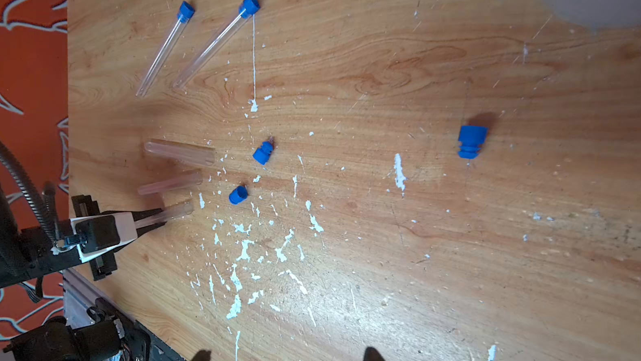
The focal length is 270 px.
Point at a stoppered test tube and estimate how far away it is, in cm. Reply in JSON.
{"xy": [186, 9], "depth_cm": 35.3}
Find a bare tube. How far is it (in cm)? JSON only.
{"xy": [186, 179], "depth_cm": 38.0}
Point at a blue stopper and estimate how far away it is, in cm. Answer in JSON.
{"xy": [473, 133], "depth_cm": 18.7}
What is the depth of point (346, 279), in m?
0.259
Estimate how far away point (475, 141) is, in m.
0.187
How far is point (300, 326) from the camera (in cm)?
29.2
